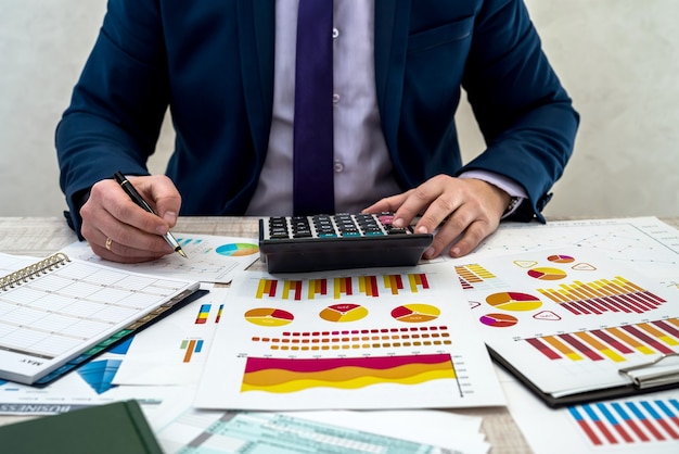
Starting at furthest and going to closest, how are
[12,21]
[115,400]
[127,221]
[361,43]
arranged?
[12,21], [361,43], [127,221], [115,400]

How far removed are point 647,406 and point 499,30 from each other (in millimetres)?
679

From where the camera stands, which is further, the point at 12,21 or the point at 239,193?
the point at 12,21

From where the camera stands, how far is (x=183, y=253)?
69 centimetres

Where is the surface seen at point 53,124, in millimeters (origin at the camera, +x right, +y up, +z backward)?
(-706, 253, -1599)

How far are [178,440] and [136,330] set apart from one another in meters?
0.16

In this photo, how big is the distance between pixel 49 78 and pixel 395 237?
1.25 meters

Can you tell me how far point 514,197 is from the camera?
815 mm

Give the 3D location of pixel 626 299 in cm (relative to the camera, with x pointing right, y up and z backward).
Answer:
(25, -6, -56)

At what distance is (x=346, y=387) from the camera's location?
436 mm

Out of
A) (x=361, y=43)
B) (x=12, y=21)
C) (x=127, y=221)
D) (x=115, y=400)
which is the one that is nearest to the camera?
(x=115, y=400)

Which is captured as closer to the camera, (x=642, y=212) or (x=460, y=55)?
(x=460, y=55)

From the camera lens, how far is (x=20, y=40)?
1.51 meters

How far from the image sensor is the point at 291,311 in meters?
0.55

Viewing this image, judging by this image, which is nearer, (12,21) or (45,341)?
(45,341)

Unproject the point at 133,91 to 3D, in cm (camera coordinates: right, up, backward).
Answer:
(-30, 20, -94)

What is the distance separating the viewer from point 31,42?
152 centimetres

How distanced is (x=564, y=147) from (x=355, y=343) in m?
0.56

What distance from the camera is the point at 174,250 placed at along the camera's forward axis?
680 millimetres

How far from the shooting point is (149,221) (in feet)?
2.13

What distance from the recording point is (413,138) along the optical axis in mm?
969

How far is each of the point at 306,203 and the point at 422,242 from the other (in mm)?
321

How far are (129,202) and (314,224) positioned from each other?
0.62ft
